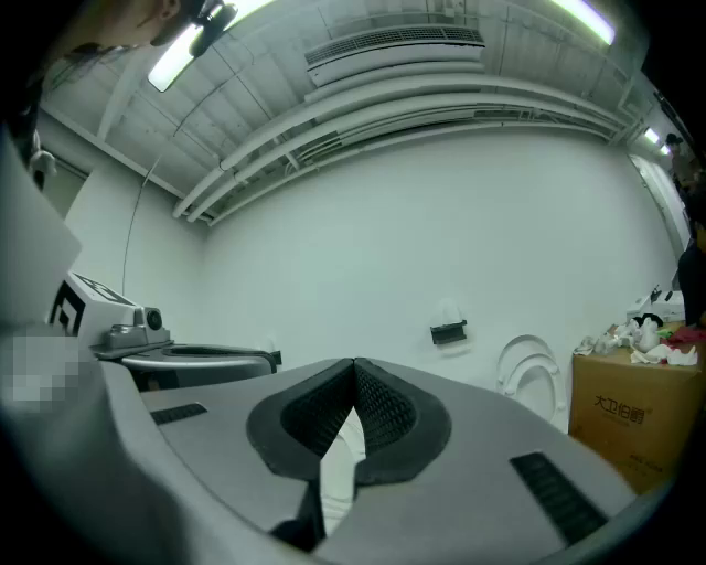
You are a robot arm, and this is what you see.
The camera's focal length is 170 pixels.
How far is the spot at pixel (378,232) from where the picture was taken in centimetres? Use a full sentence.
Seen from the camera, the spot at pixel (378,232) lies at a depth of 107.2 cm.

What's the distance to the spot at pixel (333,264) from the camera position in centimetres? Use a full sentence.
Along the camera's viewing axis, the spot at pixel (333,264) is 110.9 cm out.

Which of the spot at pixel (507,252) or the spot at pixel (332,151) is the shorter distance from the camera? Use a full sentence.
Of the spot at pixel (507,252) and the spot at pixel (332,151), the lower depth value goes to the spot at pixel (507,252).

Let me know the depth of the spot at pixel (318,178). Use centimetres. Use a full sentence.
Measured from the camera, the spot at pixel (318,178) is 135.0 cm away.

